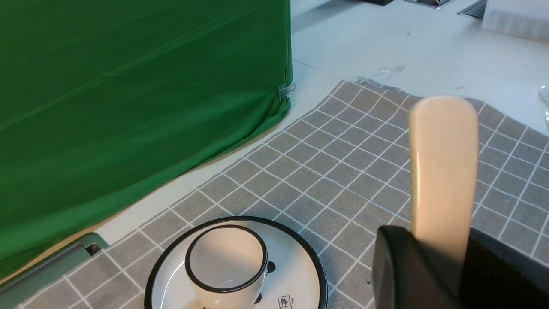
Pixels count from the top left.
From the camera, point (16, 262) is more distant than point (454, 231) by 33.2 cm.
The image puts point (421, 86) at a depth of 80.3 cm.
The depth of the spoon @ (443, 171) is 10.2 cm.
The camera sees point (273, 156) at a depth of 61.1 cm.
